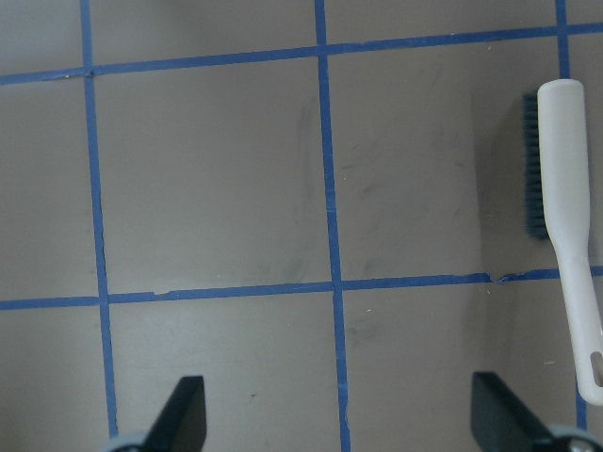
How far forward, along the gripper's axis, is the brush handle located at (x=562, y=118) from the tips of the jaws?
Approximately 23.1 centimetres.

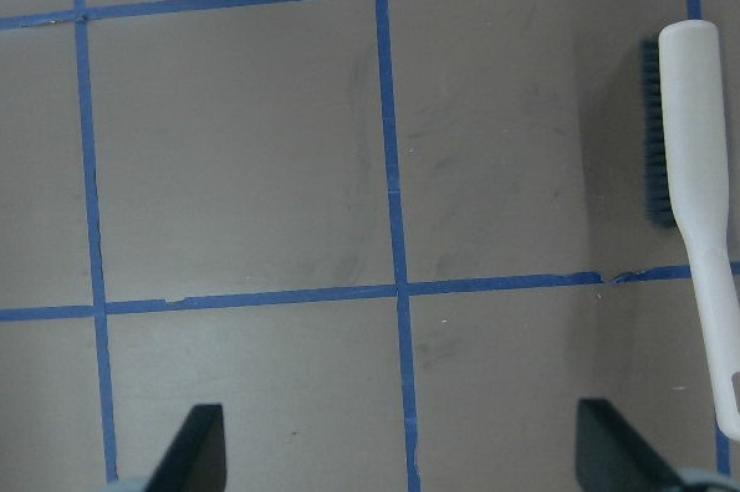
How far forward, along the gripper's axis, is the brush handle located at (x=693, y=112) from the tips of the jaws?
Approximately 23.8 centimetres.

